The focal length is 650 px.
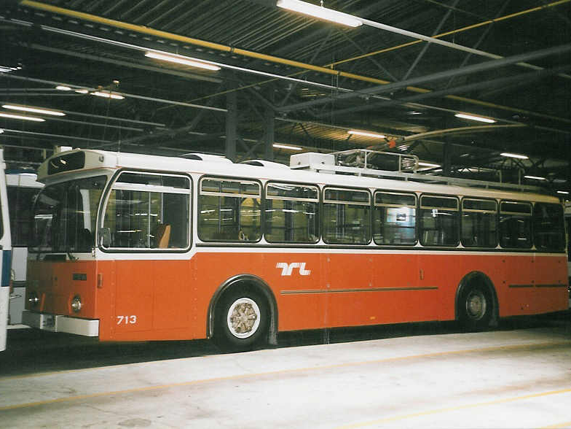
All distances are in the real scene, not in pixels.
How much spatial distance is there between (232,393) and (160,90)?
1393 centimetres

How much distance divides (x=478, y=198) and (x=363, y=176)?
312 centimetres

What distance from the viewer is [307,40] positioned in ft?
47.9

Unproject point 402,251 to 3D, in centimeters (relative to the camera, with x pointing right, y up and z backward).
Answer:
(238, -75, -1318)

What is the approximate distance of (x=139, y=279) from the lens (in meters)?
9.69

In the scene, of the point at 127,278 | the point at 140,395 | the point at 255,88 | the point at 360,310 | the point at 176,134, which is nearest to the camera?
the point at 140,395

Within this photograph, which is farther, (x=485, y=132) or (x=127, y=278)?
(x=485, y=132)

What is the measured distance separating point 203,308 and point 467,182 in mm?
7373

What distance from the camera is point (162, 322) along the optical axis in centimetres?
990

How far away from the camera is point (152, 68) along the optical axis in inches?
645

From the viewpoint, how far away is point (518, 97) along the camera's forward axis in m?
20.1

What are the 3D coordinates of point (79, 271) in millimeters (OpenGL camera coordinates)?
(-3007, -825, -9508)

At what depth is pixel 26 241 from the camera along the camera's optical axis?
12237 mm

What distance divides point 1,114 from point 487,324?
16.0m

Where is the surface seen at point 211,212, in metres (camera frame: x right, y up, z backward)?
(-1.21, 0.03, -10.61)

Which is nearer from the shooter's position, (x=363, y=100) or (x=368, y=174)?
(x=368, y=174)

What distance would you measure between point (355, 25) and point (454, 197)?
479 centimetres

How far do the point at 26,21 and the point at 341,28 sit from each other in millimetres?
6340

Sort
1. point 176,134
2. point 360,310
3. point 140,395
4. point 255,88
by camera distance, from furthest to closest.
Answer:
point 176,134
point 255,88
point 360,310
point 140,395

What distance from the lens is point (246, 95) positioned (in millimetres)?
18465

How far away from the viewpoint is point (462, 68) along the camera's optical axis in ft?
48.0

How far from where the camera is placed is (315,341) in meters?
12.7

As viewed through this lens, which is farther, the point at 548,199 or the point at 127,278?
the point at 548,199
